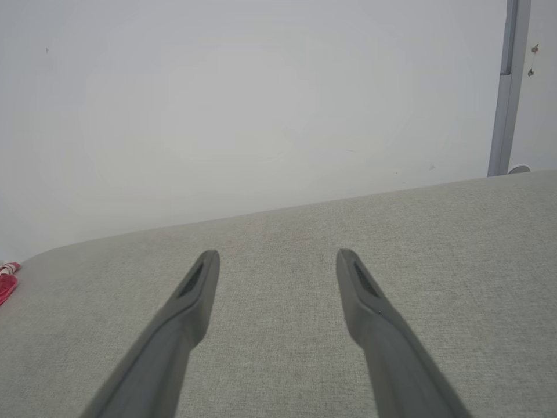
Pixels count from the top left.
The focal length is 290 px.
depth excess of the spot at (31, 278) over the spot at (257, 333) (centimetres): 23.5
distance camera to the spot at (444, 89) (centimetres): 52.0
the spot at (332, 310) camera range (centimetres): 25.8
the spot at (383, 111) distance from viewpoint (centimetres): 54.9
